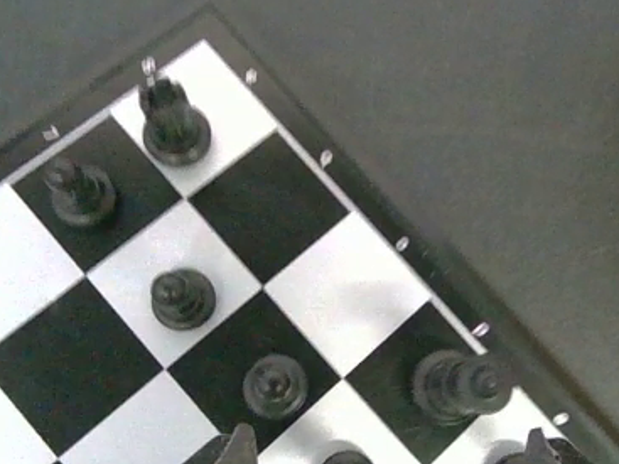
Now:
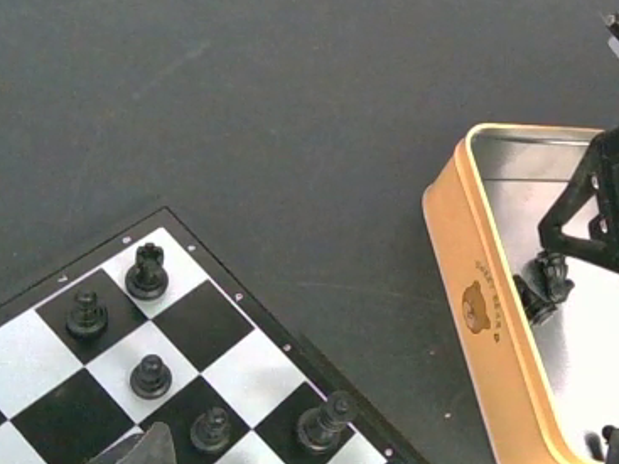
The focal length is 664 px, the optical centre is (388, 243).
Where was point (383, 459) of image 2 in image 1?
[550, 430]
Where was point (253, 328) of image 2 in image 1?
[348, 211]
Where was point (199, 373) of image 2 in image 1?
[261, 287]
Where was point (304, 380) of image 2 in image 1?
[428, 298]
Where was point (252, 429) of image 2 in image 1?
[342, 378]
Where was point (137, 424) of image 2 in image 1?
[166, 369]
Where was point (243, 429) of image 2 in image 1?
[329, 379]
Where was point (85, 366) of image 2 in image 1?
[86, 276]
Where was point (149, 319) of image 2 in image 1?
[184, 198]
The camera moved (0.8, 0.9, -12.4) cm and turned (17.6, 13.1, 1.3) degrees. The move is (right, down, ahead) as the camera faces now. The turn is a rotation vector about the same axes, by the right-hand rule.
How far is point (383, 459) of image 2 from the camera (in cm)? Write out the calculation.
In image 1: (550, 430)
Lens distortion: small
With the camera's turn undone = (550, 430) rotated by (-17.6, -13.1, -1.3) degrees = (413, 667)
Parallax in y = 667 - 459 = 208 px
Pixels from centre = 667 - 243 = 424 px
Depth = (focal length * move down - pixels from centre * move ahead) / parallax = (664 * 0.9 - 424 * (-12.4)) / 208 = (597.6 - (-5257.6)) / 208 = 5855.2 / 208 = 28.1 cm
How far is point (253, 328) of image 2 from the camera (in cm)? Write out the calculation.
In image 1: (348, 211)
Lens distortion: small
With the camera's turn undone = (348, 211) rotated by (-17.6, -13.1, -1.3) degrees = (187, 426)
Parallax in y = 426 - 328 = 98 px
Pixels from centre = 426 - 243 = 183 px
Depth = (focal length * move down - pixels from centre * move ahead) / parallax = (664 * 0.9 - 183 * (-12.4)) / 98 = (597.6 - (-2269.2)) / 98 = 2866.8 / 98 = 29.3 cm
